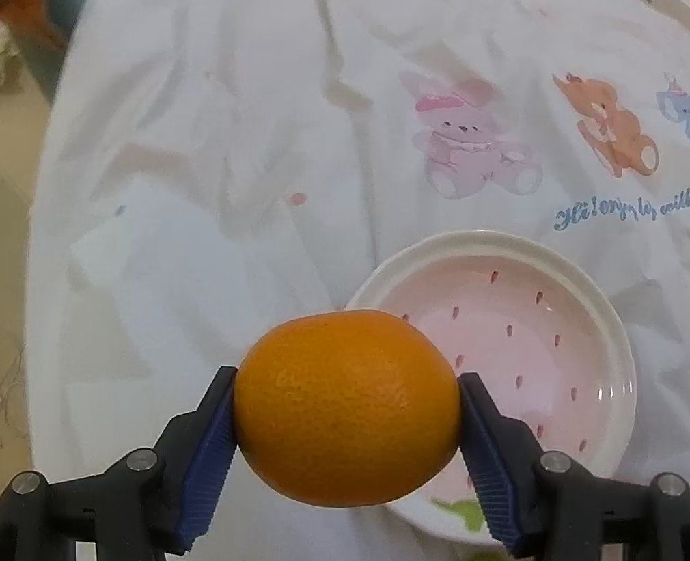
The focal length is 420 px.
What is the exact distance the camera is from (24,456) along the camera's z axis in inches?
26.82

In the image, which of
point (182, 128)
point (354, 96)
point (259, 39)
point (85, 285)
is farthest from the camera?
point (259, 39)

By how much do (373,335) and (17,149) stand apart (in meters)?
0.86

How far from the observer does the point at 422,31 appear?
39.7 centimetres

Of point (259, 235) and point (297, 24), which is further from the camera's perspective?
point (297, 24)

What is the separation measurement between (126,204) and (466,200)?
26.2 centimetres

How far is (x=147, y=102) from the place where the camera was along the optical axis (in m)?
0.32

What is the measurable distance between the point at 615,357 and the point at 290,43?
1.322 ft

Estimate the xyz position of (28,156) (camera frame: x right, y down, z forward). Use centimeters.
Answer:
(-62.4, -23.9, 62.9)

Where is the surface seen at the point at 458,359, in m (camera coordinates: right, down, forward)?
(0.073, 0.051, 0.263)

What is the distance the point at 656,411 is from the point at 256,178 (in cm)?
33.9

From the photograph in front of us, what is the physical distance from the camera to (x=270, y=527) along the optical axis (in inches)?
7.80

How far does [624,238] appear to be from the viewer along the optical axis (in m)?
0.28

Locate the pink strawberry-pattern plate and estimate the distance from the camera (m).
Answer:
(611, 373), 0.235 m

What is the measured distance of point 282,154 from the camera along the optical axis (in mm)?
319

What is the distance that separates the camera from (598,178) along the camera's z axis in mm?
301

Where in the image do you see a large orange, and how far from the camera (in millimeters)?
(348,407), 88 millimeters

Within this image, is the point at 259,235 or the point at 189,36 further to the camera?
the point at 189,36

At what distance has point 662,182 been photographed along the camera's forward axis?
1.026ft
